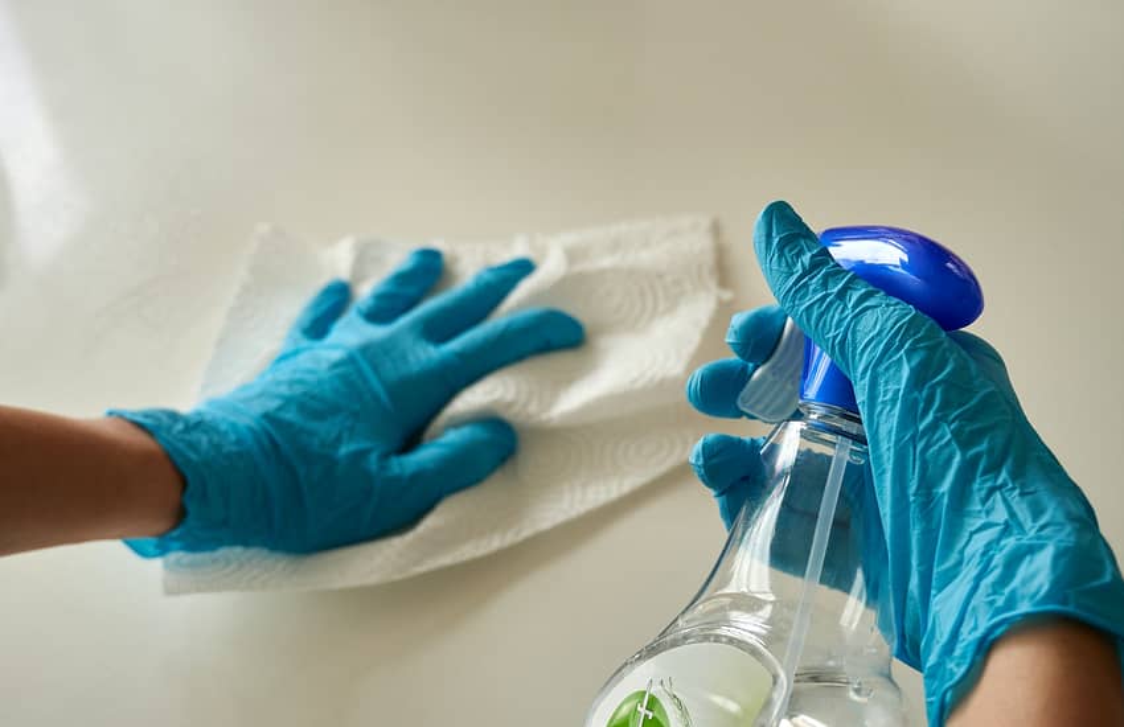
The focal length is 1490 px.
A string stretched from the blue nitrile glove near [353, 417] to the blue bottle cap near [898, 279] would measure 278 mm.
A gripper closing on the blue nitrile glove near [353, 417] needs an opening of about 101 mm.
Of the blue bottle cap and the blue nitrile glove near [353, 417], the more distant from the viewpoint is the blue nitrile glove.
